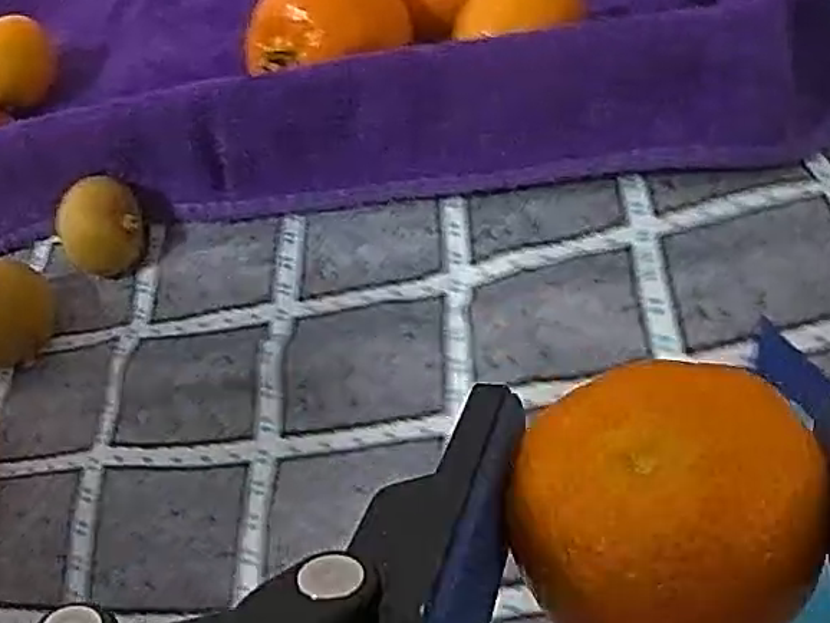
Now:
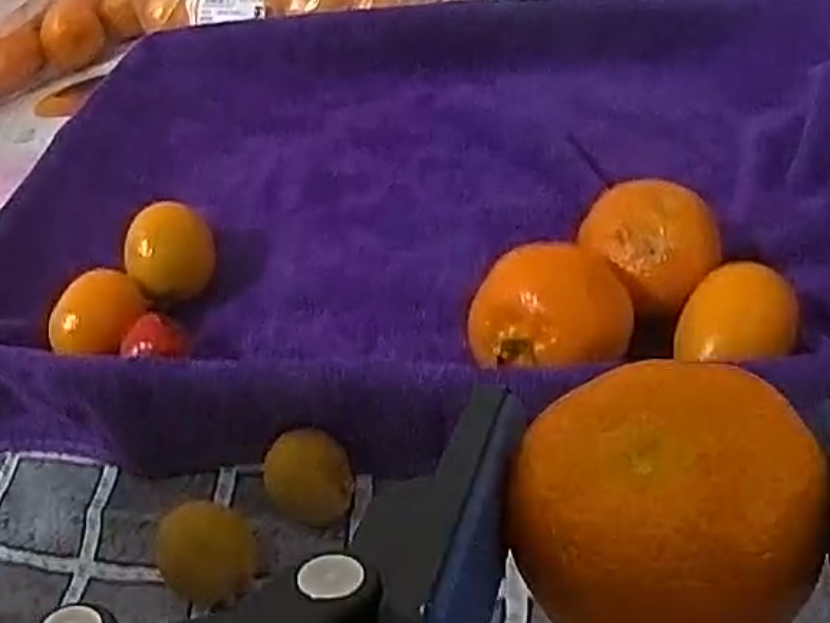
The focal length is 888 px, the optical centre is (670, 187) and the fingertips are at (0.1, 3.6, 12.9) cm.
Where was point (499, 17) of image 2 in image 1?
out of view
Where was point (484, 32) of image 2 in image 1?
out of view
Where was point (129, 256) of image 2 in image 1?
out of view
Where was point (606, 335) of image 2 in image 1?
[374, 36]
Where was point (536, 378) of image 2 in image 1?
[299, 78]
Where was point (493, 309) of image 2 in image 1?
[262, 26]
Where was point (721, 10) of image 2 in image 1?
out of view
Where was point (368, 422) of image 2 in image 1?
[151, 159]
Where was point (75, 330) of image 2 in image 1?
out of view
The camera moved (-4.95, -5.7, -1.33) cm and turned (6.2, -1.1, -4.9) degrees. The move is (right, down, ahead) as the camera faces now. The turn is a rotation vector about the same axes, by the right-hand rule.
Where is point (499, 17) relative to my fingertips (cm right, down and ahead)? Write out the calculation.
Match in image 1: out of view, so can't triangulate
Estimated depth ≈ 36.5 cm
Right of the camera ≈ -7.2 cm
Down from the camera ≈ -7.1 cm
Offset = (right, down, depth) − fingertips = (-7.2, -7.1, 36.5) − (0.1, 3.6, 12.9) = (-7.3, -10.7, 23.6) cm
Is that point where the fingertips would close? no
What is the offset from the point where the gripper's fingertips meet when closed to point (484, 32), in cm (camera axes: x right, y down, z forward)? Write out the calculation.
Match in image 1: out of view, so can't triangulate
Estimated depth ≈ 36.6 cm
Right of the camera ≈ -7.9 cm
Down from the camera ≈ -6.6 cm
Offset = (right, down, depth) − fingertips = (-7.9, -6.6, 36.6) − (0.1, 3.6, 12.9) = (-8.0, -10.2, 23.7) cm
Is that point where the fingertips would close? no
